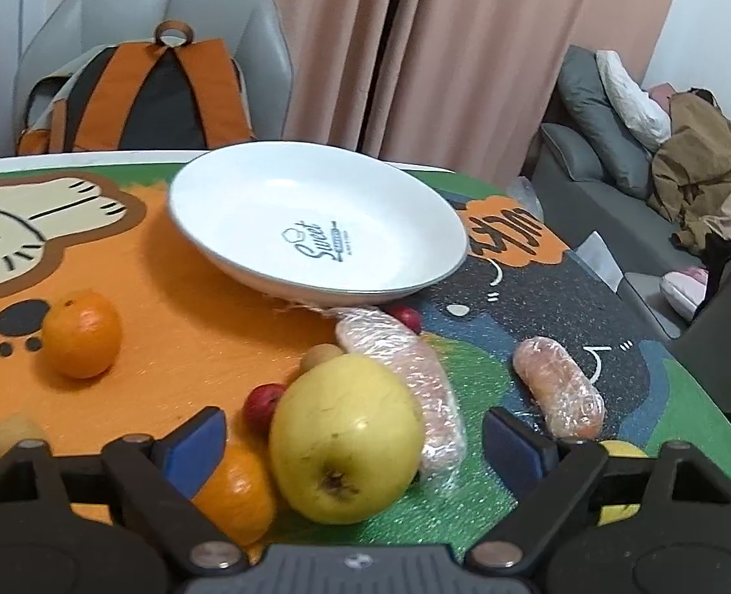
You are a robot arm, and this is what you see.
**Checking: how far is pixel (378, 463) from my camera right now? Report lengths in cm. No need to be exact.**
15 cm.

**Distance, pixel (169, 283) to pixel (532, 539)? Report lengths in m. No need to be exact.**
0.26 m.

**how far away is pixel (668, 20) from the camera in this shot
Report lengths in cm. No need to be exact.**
183 cm.

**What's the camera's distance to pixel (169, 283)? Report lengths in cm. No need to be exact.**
28 cm.

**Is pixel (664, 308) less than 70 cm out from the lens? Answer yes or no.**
No.

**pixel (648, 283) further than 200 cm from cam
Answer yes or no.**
No.

